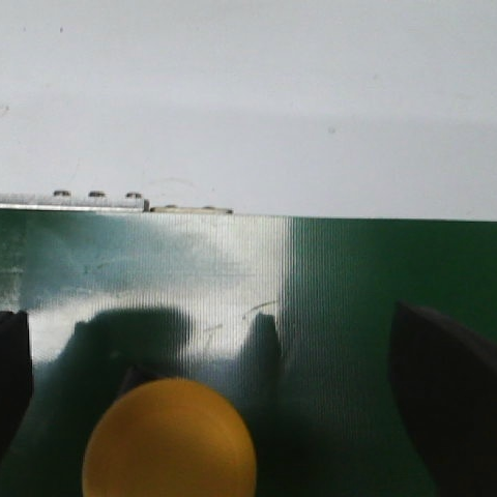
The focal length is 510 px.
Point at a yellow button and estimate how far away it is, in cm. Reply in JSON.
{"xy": [173, 439], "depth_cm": 10.8}
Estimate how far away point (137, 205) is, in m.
0.195
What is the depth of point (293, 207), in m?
0.266
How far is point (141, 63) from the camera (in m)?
0.281
